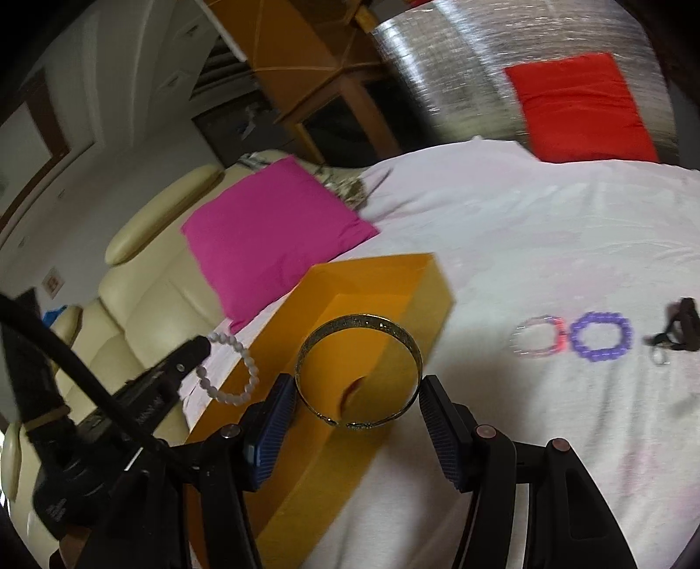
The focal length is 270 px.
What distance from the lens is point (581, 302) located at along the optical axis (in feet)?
0.595

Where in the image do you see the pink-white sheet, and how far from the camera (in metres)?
(524, 227), 0.302 metres

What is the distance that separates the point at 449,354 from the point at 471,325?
3.8 cm

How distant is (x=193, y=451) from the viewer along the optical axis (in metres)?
0.066

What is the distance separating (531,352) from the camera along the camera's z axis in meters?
0.186

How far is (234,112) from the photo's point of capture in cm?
354.6

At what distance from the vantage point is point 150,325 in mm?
567

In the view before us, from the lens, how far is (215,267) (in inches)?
21.26

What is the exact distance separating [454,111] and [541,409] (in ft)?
3.316

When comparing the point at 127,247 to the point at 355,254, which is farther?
the point at 127,247

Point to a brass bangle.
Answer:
(357, 331)

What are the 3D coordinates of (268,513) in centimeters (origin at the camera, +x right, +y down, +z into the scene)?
(-8.1, 19.6, 19.1)

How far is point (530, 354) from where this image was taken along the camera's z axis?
186 mm

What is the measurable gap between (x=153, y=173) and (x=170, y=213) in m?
3.831

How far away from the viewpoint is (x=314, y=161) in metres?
1.026

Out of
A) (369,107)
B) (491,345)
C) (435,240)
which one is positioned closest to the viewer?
(491,345)

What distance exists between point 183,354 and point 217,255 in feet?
1.469

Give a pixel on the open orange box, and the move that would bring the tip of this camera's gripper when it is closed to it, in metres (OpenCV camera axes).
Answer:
[384,280], offset (0.035, -0.069, 0.185)

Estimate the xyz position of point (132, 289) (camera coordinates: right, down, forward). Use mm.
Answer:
(-684, -56, 620)

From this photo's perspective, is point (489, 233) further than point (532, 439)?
Yes
